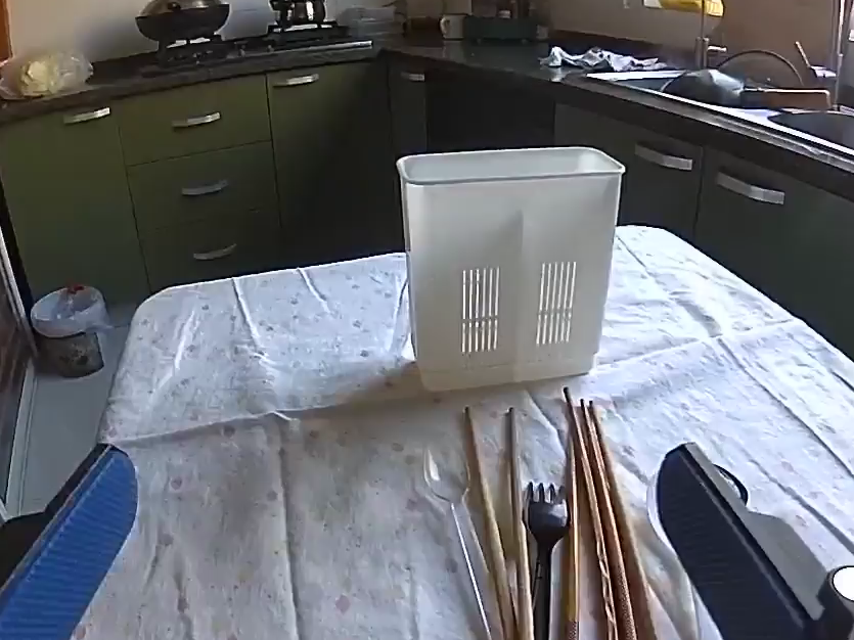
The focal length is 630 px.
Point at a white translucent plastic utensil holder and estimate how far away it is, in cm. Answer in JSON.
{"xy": [511, 232], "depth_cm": 39.3}
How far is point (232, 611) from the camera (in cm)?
28.0
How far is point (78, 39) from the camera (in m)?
2.01
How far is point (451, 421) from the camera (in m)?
0.41
